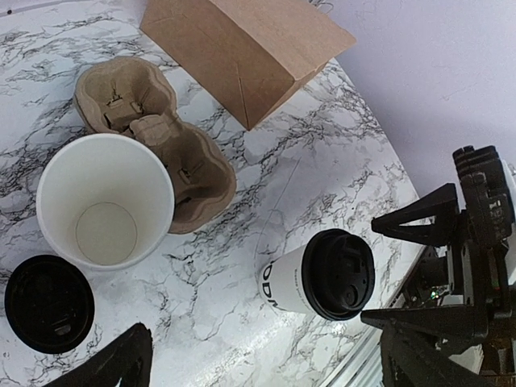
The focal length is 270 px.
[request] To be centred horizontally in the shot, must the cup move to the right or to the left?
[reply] right
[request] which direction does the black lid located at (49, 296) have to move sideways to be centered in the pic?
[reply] right
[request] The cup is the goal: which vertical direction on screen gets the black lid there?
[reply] up
